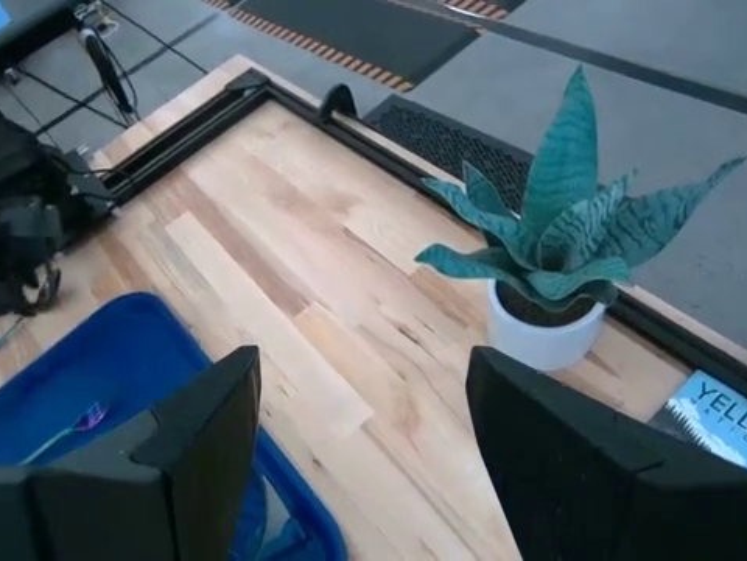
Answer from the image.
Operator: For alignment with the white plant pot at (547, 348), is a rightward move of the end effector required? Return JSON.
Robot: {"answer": true}
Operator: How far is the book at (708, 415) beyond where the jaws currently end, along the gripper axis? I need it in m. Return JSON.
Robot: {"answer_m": 0.255}
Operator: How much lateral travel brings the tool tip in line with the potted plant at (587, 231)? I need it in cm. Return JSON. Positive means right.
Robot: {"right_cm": 18.1}
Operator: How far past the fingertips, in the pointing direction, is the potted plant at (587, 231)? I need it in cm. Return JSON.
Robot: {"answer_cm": 25.6}
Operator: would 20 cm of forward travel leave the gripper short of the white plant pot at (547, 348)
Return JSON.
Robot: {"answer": true}
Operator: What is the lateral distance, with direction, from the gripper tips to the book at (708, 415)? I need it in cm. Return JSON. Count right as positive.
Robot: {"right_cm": 31.1}
